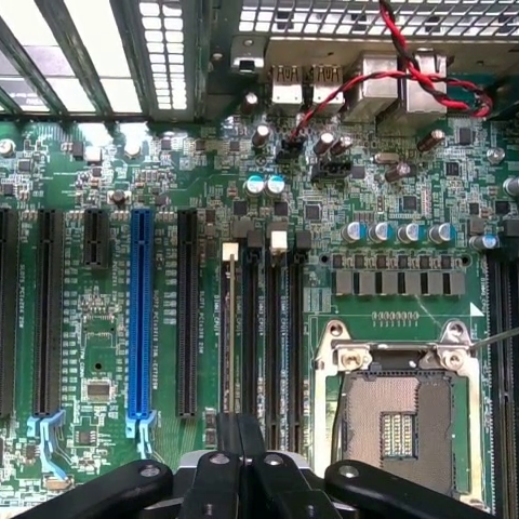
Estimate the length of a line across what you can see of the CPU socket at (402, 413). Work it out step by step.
Actual size ≈ 7.7 cm
Opposite edges: (314, 413), (480, 413)
Size in the image = 480 − 314 = 166 px
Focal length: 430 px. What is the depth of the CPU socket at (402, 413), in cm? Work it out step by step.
Distance from the camera = focal length × actual size ÷ size in the image = 430 × 7.7 ÷ 166 = 19.9 cm
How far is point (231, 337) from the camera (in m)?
0.19
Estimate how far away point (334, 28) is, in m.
0.16
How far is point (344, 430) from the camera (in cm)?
19.1
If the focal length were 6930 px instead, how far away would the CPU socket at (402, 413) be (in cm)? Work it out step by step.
Distance from the camera = focal length × actual size ÷ size in the image = 6930 × 7.7 ÷ 166 = 321.5 cm
